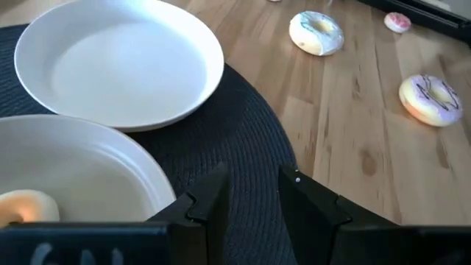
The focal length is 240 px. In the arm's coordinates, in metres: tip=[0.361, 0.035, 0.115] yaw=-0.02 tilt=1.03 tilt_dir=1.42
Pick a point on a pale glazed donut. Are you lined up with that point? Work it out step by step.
Pale glazed donut: pixel (430, 100)
Going straight down, the gripper lands at: (221, 238)
Offset right in the image ~ 0.267 m
Offset up in the image ~ 0.178 m
Image right, in the arm's axes = (cos(yaw), sin(yaw)) = (cos(-0.02), sin(-0.02)) = (1.000, -0.020)
Image up, in the arm's axes = (-sin(yaw), cos(yaw)) = (0.020, 1.000)
Move = offset right * image right + offset up * image up = 0.267 * (1.000, -0.020) + 0.178 * (0.020, 1.000) = (0.271, 0.173) m
Target = tip + move = (0.361, 0.035) + (0.271, 0.173) = (0.632, 0.208) m
Length of the move = sqrt(0.271**2 + 0.173**2) = 0.322 m
Lined up (within 0.02 m)? 0.322 >= 0.02, so no
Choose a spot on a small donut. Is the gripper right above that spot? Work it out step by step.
Small donut: pixel (316, 33)
Going straight down, the gripper lands at: (221, 238)
Offset right in the image ~ 0.116 m
Offset up in the image ~ 0.268 m
Image right, in the arm's axes = (cos(yaw), sin(yaw)) = (cos(-0.02), sin(-0.02)) = (1.000, -0.020)
Image up, in the arm's axes = (-sin(yaw), cos(yaw)) = (0.020, 1.000)
Move = offset right * image right + offset up * image up = 0.116 * (1.000, -0.020) + 0.268 * (0.020, 1.000) = (0.121, 0.266) m
Target = tip + move = (0.361, 0.035) + (0.121, 0.266) = (0.482, 0.301) m
Length of the move = sqrt(0.121**2 + 0.266**2) = 0.292 m
Lined up (within 0.02 m)? 0.292 >= 0.02, so no
